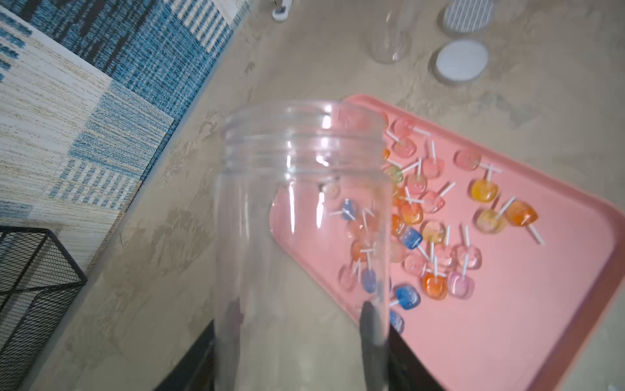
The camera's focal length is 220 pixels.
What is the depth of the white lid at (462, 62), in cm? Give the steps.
Real span ≈ 5.3 cm
Edge pixels: (462, 39), (462, 81)
Span in the image = 81 - 39 = 42 px
Depth = focal length · real span / span in the image = 220 · 5.3 / 42 = 27.8 cm
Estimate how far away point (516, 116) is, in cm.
24.0
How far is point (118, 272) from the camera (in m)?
0.380
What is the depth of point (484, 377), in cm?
19.8
